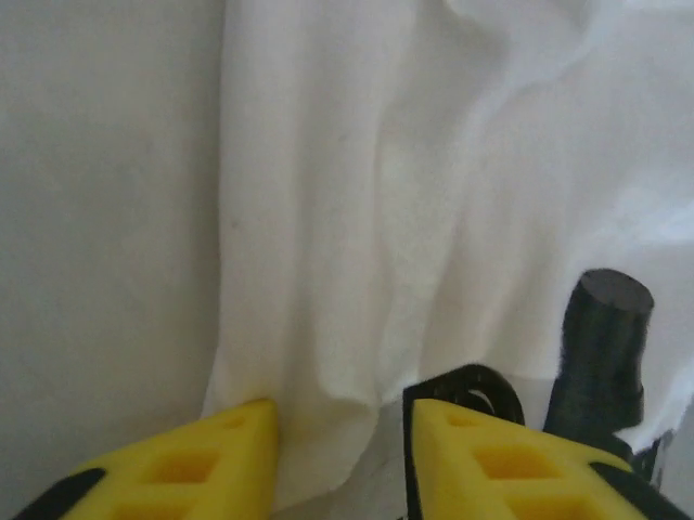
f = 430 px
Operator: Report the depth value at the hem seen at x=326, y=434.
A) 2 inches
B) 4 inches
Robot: B)
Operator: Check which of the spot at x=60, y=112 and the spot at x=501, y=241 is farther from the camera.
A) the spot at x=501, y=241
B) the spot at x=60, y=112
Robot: A)
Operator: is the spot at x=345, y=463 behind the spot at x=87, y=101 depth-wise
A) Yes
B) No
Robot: A)
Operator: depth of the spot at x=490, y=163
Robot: 4 inches
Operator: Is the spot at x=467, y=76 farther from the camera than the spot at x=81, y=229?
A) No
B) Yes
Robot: B)
